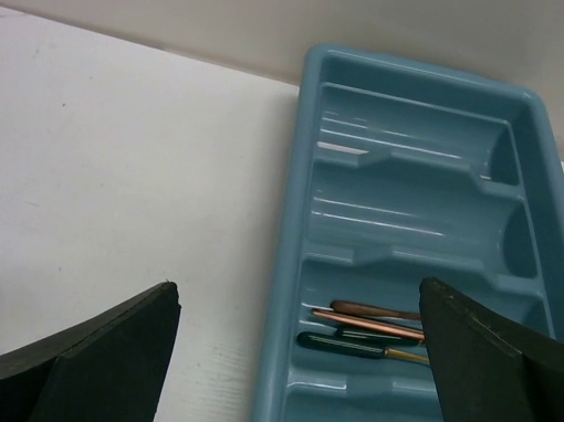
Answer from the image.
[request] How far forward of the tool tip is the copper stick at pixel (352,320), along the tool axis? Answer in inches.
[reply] 4.9 inches.
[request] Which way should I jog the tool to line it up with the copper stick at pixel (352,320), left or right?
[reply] Right.
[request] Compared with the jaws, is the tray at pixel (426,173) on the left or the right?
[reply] Right.
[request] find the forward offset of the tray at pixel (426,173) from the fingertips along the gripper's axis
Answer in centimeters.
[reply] 27.1 centimeters.
